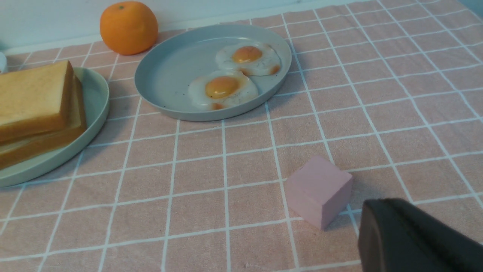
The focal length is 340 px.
gripper opening for the pink block near x=319, y=190 (cm) = 5
the pink block near x=319, y=190 camera distance (cm) = 24
